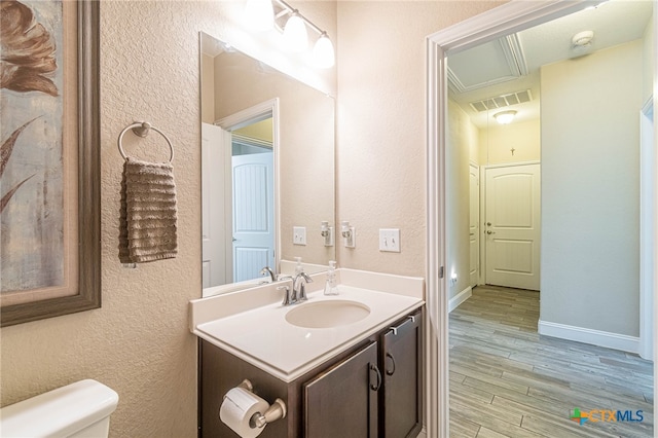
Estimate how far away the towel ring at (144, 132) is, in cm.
95.7
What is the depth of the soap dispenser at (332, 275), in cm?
154.6
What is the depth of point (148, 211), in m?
0.892
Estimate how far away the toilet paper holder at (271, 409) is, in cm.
78.5
